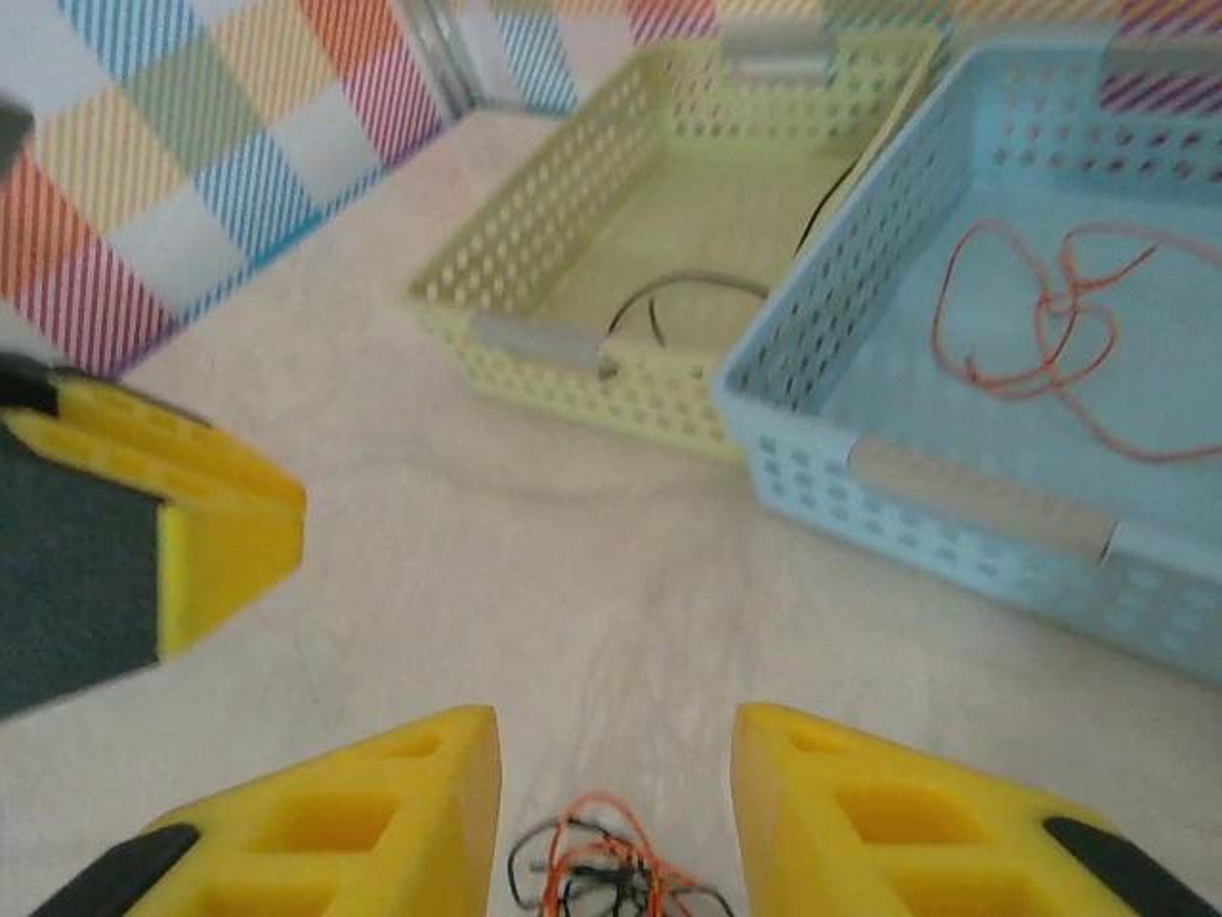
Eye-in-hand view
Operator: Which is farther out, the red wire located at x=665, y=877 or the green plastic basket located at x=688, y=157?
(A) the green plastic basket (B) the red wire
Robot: A
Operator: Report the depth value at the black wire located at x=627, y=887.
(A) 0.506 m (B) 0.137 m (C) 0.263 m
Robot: C
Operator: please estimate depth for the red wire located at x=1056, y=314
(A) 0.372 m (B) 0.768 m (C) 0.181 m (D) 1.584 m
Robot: A
